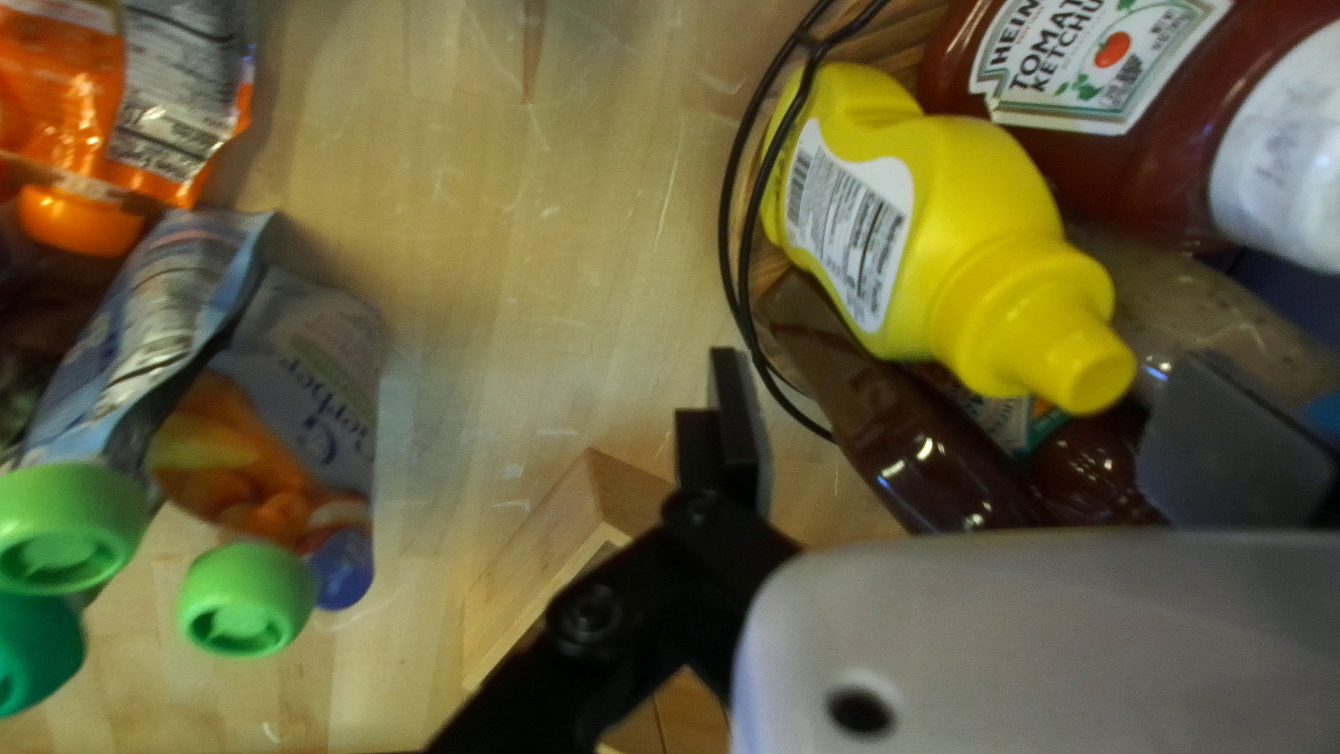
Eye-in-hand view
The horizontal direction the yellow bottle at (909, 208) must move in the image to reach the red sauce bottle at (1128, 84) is right.
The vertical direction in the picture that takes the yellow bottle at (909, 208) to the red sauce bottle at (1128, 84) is up.
